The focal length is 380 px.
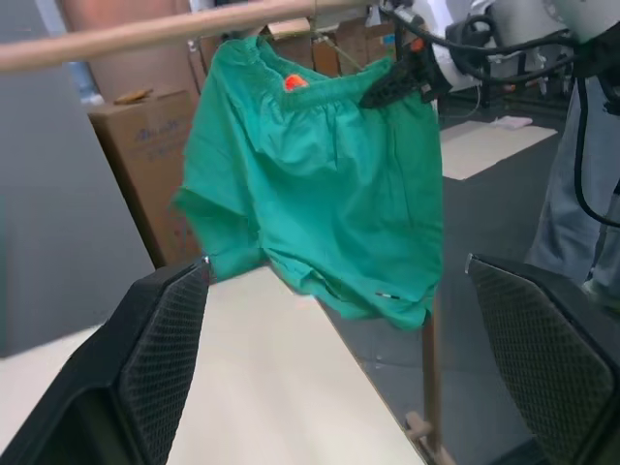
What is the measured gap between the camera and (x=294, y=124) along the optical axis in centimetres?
42.7

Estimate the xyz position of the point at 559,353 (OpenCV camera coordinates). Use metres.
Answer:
(0.045, 0.022, 0.069)

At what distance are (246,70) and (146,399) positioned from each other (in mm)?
416

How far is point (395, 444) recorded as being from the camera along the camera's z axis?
0.29 m

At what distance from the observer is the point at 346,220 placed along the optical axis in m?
0.46

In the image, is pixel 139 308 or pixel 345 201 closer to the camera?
pixel 139 308

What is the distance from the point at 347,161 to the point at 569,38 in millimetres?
219

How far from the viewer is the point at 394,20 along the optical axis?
0.34m

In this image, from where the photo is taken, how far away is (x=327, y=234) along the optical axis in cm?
47.5

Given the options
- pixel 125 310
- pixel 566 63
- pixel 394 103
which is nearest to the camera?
pixel 125 310

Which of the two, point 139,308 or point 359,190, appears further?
point 359,190

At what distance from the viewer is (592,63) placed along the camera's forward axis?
0.891 ft

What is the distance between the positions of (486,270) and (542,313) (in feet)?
0.07

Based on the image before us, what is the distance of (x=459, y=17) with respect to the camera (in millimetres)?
325

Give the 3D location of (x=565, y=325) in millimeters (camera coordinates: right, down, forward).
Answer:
(45, 16, 67)

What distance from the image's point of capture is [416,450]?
287mm

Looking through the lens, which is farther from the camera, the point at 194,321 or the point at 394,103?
the point at 394,103

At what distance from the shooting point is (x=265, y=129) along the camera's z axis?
43.0 cm

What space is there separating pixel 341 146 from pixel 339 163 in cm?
1.9

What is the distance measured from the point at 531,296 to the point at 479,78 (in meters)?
0.30

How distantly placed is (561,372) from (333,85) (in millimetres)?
392

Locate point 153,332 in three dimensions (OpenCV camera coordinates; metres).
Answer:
(-0.028, 0.018, 0.068)

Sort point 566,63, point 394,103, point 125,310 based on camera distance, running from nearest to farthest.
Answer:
point 125,310 < point 566,63 < point 394,103
